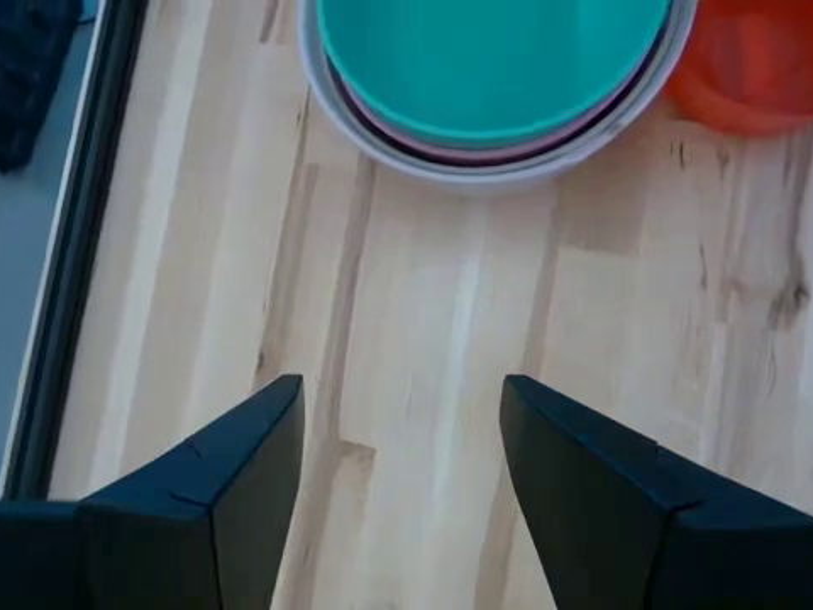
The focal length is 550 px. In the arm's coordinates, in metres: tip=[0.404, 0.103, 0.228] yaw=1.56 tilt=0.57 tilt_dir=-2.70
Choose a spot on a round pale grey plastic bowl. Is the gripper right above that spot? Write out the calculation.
Round pale grey plastic bowl: at (497, 178)
Spot straight below the gripper: (472, 402)
Gap right in the picture ≈ 0.020 m
Gap up in the picture ≈ 0.100 m
Picture right, in the arm's axes = (cos(yaw), sin(yaw)) = (cos(1.56), sin(1.56)) = (0.011, 1.000)
Picture up, in the arm's axes = (-sin(yaw), cos(yaw)) = (-1.000, 0.011)
Move = gap right × picture right + gap up × picture up = 0.020 × (0.011, 1.000) + 0.100 × (-1.000, 0.011) = (-0.100, 0.021) m
Target = tip + move = (0.404, 0.103) + (-0.100, 0.021) = (0.304, 0.124) m
Distance to move = √((-0.100)² + 0.021²) = 0.102 m
Lined up (within 0.02 m)? 0.102 ≥ 0.02, so no
